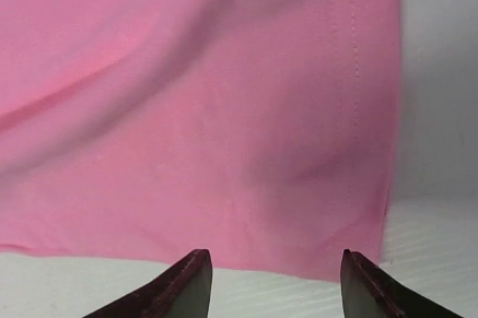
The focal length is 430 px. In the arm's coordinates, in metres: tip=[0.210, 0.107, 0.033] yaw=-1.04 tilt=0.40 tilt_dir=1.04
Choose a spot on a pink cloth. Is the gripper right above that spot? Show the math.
Pink cloth: pixel (150, 98)
Spot straight below the gripper: (291, 211)
Error right in the picture ≈ -0.055 m
Error up in the picture ≈ 0.044 m
Picture right, in the arm's axes = (cos(yaw), sin(yaw)) = (cos(-1.04), sin(-1.04)) = (0.506, -0.862)
Picture up, in the arm's axes = (-sin(yaw), cos(yaw)) = (0.862, 0.506)
Move = error right × picture right + error up × picture up = -0.055 × (0.506, -0.862) + 0.044 × (0.862, 0.506) = (0.010, 0.070) m
New position = tip + move = (0.210, 0.107) + (0.010, 0.070) = (0.220, 0.177) m
Distance to move = √(0.010² + 0.070²) = 0.071 m
Lined up (within 0.02 m)? 0.071 ≥ 0.02, so no
